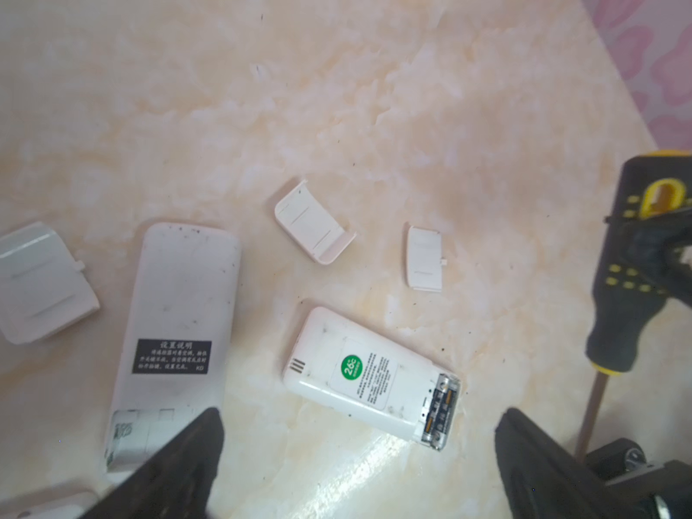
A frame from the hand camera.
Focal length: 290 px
Depth check: which is nearer the camera, the spot at column 676, row 160 or the spot at column 238, row 212? Answer: the spot at column 676, row 160
Based on this photo, what's the distance between the spot at column 238, row 212 and the spot at column 90, row 189? Answer: about 8.7 cm
How much farther from the viewer is the spot at column 251, row 22 than the spot at column 26, row 128? Answer: about 5.5 cm
What depth does the camera see the spot at column 90, row 189 at? Answer: about 19.0 cm
How far off is the spot at column 251, row 22 from the spot at column 425, row 317? Answer: about 26.7 cm
Identify whichever of the spot at column 425, row 317 and the spot at column 407, row 392 lies farther from the camera. Answer: the spot at column 425, row 317
Estimate how far the spot at column 26, row 128 lies from the spot at column 407, row 392 in the physical scene. Answer: about 28.9 cm
